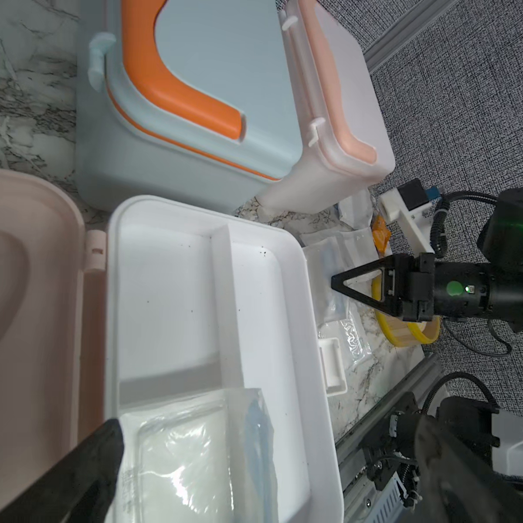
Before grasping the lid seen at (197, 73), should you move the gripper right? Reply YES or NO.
NO
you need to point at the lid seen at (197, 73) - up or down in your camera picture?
up
